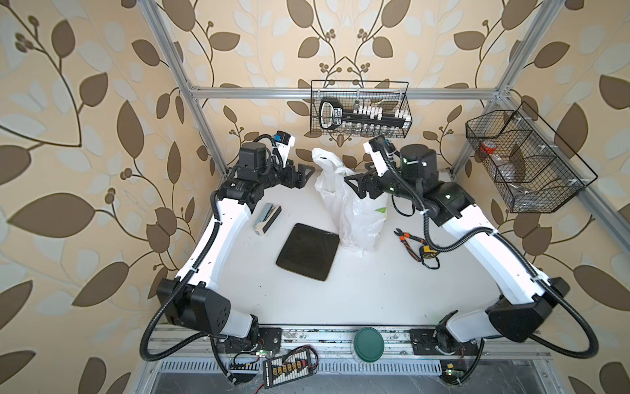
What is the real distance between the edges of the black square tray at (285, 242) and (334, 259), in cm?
20.6
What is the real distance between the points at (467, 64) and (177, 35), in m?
1.015
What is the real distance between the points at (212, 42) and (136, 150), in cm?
44.0
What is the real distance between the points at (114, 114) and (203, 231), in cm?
56.8
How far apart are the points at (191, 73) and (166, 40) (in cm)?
11.8
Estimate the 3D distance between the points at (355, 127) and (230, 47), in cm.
51.8
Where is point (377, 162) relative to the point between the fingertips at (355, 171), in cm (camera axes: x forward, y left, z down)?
-6.5, -4.8, -1.8
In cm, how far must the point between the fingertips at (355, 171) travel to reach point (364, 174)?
10.1
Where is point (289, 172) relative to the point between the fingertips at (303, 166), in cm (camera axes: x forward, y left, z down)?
-9.8, 3.0, 2.9
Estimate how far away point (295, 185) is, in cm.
67.9
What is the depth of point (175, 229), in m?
0.892
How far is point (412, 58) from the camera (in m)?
0.856
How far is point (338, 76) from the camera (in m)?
0.905
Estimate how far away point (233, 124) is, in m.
1.070
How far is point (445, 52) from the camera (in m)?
0.839
